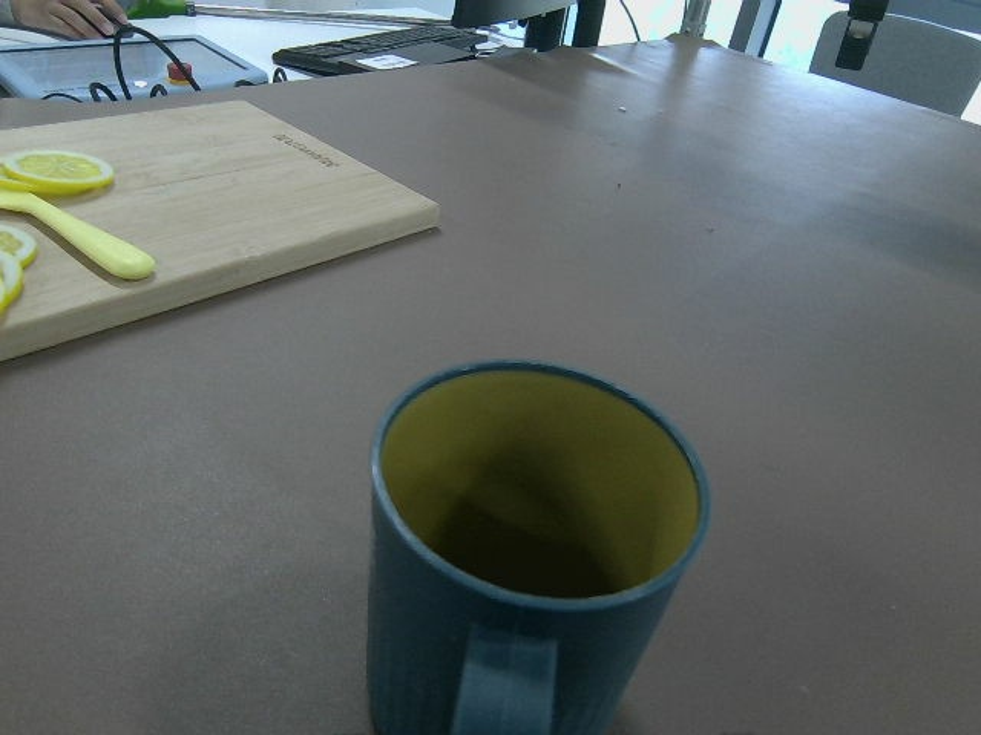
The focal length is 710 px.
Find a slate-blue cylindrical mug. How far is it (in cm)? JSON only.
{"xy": [540, 509], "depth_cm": 22.6}
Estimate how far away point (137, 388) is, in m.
0.31
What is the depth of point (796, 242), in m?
0.57
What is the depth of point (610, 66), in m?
0.99
